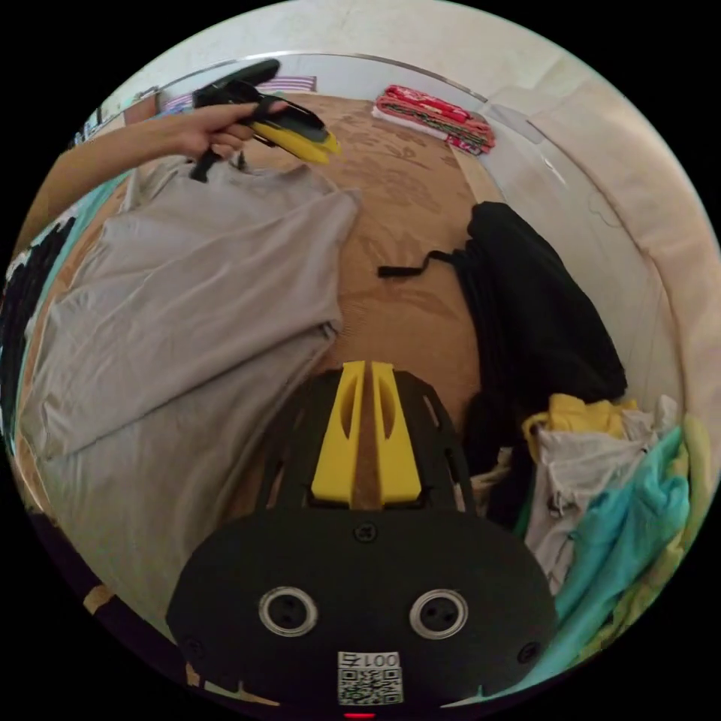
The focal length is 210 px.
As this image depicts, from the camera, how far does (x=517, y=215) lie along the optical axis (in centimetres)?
25.7

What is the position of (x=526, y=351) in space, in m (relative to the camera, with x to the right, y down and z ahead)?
(0.198, -0.019, 0.211)

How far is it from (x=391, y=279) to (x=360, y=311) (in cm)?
7.2

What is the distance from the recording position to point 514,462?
183mm

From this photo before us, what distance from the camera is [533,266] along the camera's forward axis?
213mm

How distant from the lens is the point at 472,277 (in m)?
0.28

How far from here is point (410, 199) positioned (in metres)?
0.35

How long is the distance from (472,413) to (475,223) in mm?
313

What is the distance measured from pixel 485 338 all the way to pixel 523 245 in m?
0.16

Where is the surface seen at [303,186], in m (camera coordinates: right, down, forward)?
(-0.105, -0.319, 0.287)

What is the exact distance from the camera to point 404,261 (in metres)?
0.29

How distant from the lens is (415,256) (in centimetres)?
29.8

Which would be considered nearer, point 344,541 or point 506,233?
point 344,541

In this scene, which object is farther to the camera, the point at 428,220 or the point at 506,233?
the point at 428,220

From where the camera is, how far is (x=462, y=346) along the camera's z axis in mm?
264

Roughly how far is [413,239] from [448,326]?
166 mm

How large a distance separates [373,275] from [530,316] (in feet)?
0.69

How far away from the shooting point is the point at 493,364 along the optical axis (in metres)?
0.25

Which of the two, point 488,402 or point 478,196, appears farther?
point 478,196

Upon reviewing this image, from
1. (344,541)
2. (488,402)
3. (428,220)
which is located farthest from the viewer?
(428,220)

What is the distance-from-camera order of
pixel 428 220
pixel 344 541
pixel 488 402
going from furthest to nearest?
pixel 428 220 → pixel 488 402 → pixel 344 541

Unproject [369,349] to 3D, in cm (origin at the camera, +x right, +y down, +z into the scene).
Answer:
(0.8, -1.9, 23.4)
